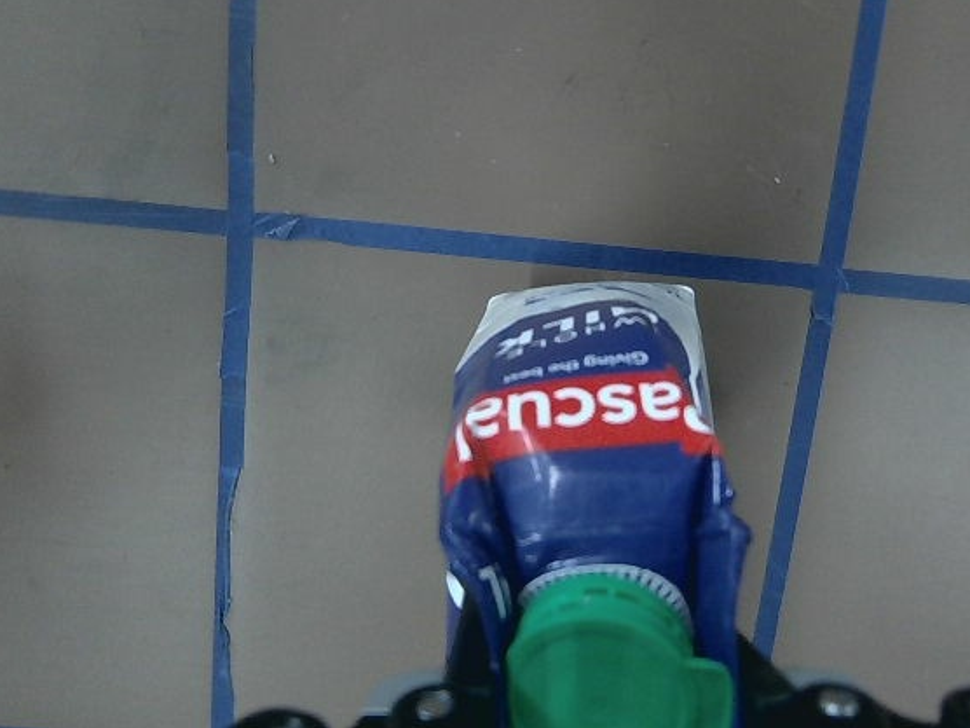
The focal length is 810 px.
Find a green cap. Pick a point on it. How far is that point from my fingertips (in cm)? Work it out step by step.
Where the fingertips would meet: at (587, 633), depth ≈ 16.0 cm
Green cap: at (606, 678), depth ≈ 12.5 cm
Forward = object depth - fingertip depth = 12.5 - 16.0 = -3.5 cm
Right of the fingertips ≈ 0.0 cm
Down from the fingertips ≈ -0.6 cm
Total distance = √(forward² + right² + down²) = √((-3.5)² + 0.0² + (-0.6)²) = 3.6 cm
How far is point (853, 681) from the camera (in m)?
0.36
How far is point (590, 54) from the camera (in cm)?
30.4
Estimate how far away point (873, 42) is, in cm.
30.6
